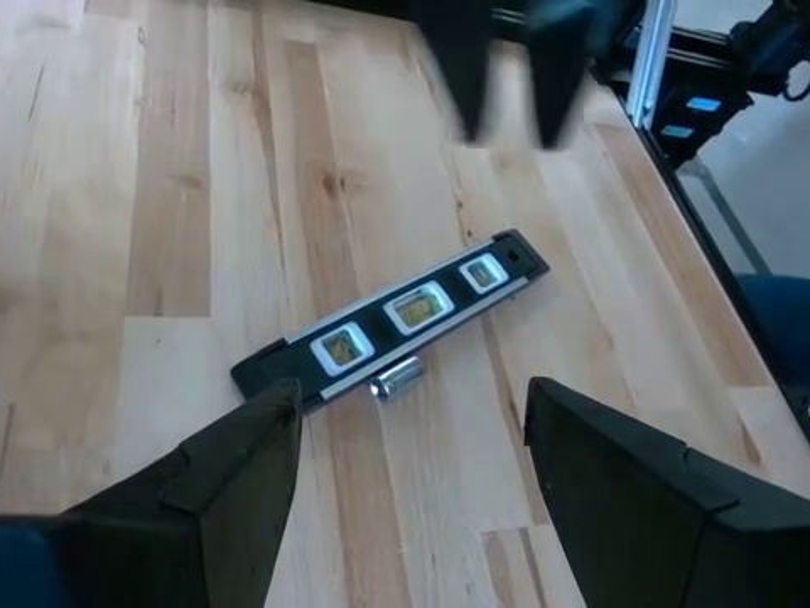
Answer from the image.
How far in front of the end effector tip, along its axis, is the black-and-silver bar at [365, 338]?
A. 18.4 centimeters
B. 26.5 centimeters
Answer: A
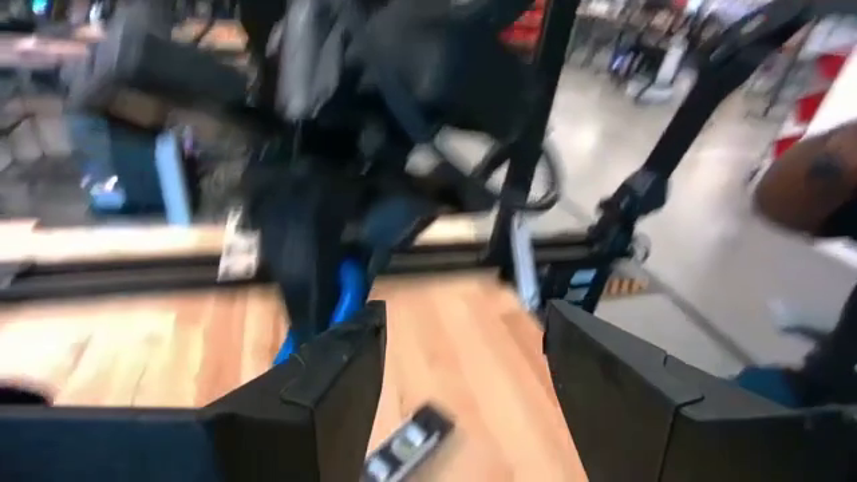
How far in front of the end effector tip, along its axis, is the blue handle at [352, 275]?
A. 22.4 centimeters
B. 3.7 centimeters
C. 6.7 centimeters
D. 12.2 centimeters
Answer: C
